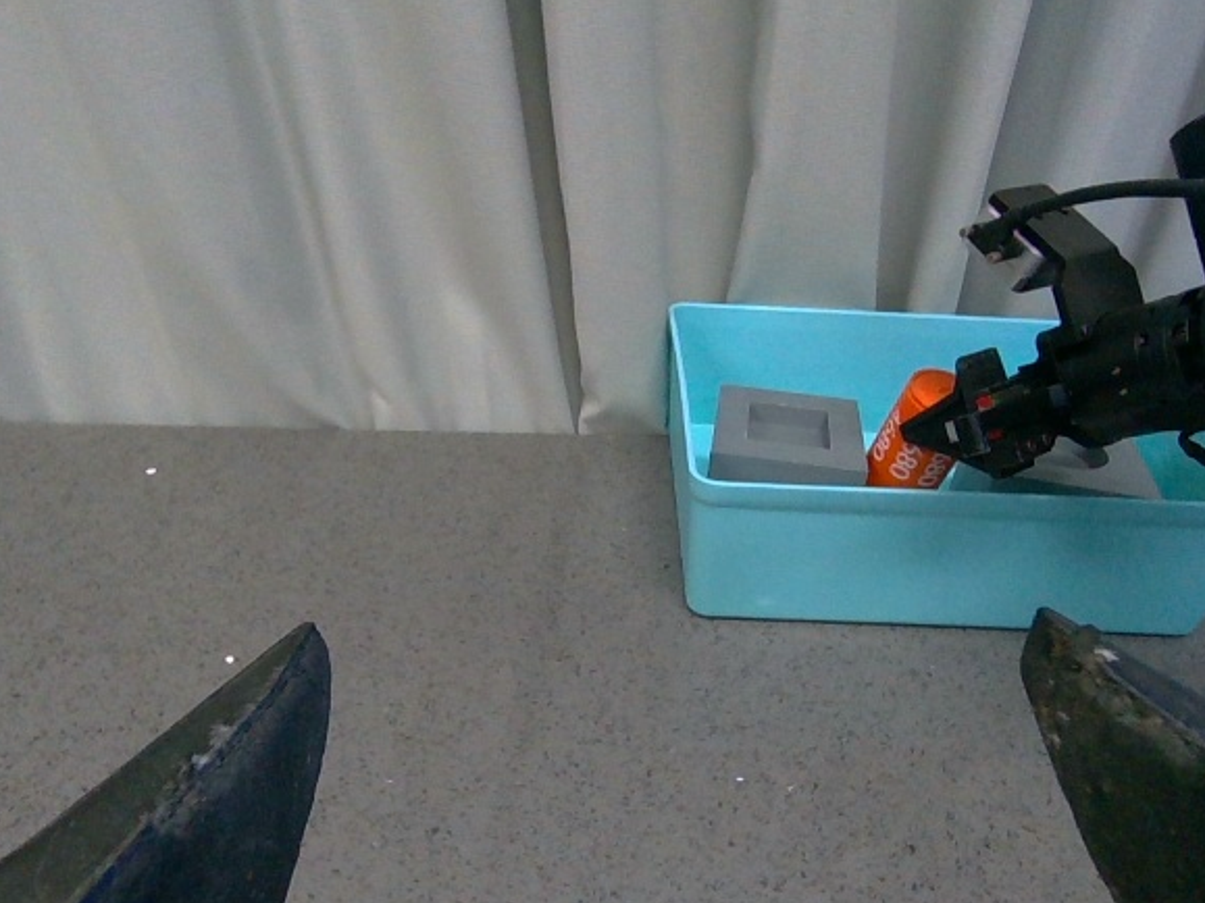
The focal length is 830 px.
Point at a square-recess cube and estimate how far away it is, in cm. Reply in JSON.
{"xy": [789, 437], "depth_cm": 51.3}
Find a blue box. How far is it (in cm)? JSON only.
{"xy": [804, 552], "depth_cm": 45.3}
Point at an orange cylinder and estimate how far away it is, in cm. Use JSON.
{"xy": [895, 462], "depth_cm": 47.0}
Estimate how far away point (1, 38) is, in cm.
50.3
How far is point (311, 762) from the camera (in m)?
0.092
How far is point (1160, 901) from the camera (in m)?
0.080
